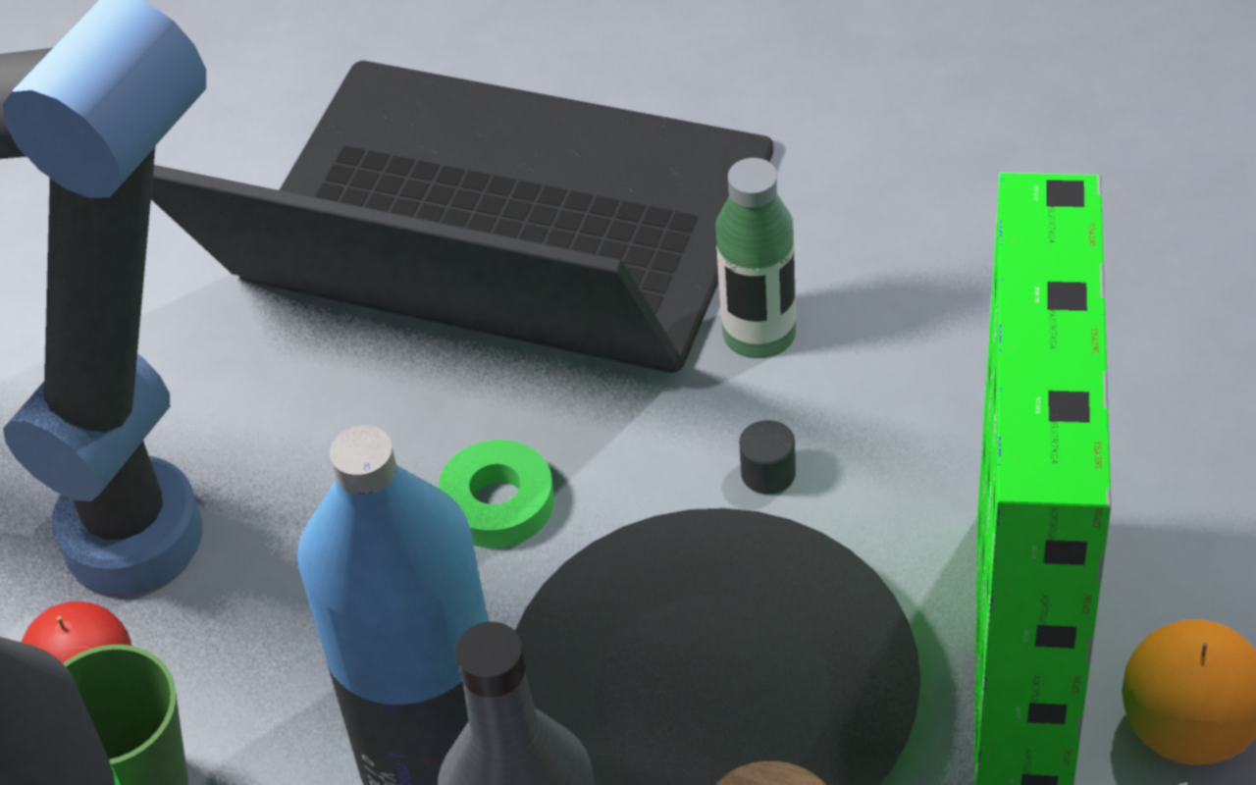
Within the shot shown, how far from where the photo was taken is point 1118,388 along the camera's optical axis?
5.149ft

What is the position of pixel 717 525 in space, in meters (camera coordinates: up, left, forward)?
(-0.081, -0.055, 1.497)

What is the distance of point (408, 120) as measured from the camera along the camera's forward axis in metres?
1.755

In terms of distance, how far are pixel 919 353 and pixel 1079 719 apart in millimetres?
376

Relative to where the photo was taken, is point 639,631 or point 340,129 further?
point 340,129

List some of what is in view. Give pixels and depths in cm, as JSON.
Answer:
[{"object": "cup", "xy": [132, 712], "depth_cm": 142.0}]

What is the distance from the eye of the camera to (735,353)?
161.0cm

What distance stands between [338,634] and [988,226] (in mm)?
627

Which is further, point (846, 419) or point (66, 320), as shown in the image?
point (846, 419)

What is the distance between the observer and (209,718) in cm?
145.7

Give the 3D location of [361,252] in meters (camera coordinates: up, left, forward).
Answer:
(0.086, 0.165, 1.524)

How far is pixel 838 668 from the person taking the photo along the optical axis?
56.75 inches

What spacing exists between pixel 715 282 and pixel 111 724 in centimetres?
49.5

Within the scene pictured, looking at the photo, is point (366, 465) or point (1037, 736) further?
point (1037, 736)

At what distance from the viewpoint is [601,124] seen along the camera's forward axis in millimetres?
1739

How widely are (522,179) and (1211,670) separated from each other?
0.614 meters

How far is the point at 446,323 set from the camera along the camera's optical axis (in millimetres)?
1640

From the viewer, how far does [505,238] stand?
1428 mm
